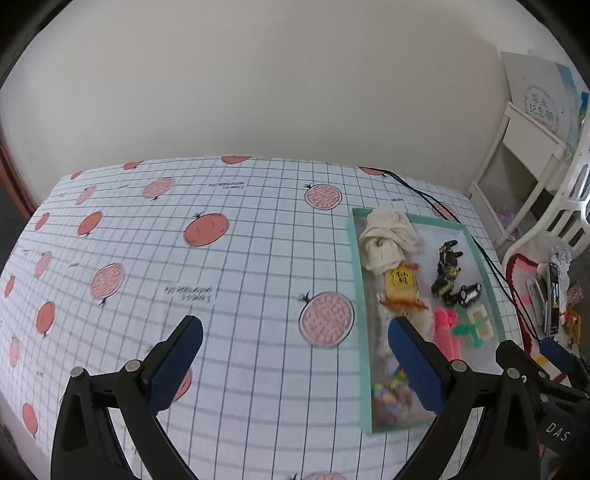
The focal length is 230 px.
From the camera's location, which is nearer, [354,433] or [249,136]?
[354,433]

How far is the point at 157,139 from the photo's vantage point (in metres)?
0.451

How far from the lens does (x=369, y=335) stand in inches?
8.64

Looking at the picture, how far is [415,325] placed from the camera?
0.211m

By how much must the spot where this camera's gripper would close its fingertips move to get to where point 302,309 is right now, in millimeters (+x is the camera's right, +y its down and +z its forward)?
(10, 28, 118)

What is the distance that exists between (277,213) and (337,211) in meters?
0.094

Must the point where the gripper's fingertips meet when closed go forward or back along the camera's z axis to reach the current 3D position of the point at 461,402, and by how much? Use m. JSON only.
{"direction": "back", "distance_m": 0.087}

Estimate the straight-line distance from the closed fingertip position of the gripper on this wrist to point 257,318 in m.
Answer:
0.120

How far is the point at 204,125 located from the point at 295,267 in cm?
41.1

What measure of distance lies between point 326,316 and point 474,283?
257 millimetres

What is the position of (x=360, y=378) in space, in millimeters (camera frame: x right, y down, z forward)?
(70, 130, 203)

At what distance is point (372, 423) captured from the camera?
0.566 ft

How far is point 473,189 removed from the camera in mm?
464

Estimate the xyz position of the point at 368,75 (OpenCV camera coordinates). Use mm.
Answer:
(153, -359, 336)

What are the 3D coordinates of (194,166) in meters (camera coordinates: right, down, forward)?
(-0.198, -0.174, 0.402)

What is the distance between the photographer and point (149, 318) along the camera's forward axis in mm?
223

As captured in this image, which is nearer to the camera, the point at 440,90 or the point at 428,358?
the point at 428,358

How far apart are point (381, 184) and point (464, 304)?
269mm

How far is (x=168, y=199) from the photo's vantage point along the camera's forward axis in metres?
0.343

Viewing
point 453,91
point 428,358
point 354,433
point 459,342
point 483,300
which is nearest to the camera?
point 428,358

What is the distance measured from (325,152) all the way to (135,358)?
536 millimetres

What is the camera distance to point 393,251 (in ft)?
0.834

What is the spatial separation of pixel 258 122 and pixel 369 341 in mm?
471

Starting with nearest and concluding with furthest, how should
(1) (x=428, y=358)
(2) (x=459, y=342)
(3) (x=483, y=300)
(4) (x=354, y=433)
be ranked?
(1) (x=428, y=358) → (4) (x=354, y=433) → (2) (x=459, y=342) → (3) (x=483, y=300)

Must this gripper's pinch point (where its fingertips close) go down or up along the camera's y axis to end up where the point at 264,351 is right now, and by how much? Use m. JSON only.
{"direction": "down", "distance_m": 0.067}

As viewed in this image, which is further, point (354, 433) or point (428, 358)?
point (354, 433)

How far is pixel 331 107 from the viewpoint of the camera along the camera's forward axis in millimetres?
404
